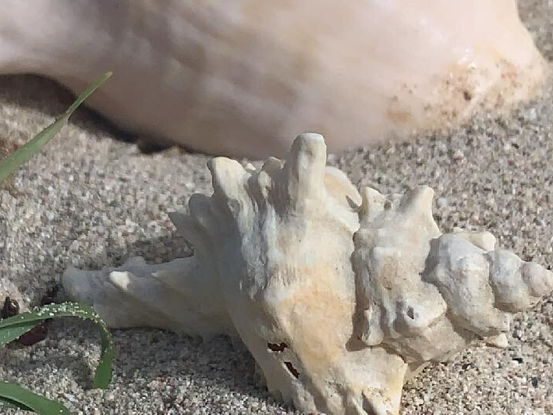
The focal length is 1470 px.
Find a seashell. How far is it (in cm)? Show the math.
Position in the image: (323, 285)
Edge pixels: (67, 271), (542, 298)
Apparent size = sqrt((542 - 67)^2 + (298 - 271)^2) = 476 px
Real size ≈ 7.1 cm
Depth = focal length * real size / apparent size = 1470 * 7.1 / 476 = 21.9 cm
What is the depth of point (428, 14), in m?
0.273
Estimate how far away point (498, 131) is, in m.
0.276
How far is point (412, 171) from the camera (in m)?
0.272
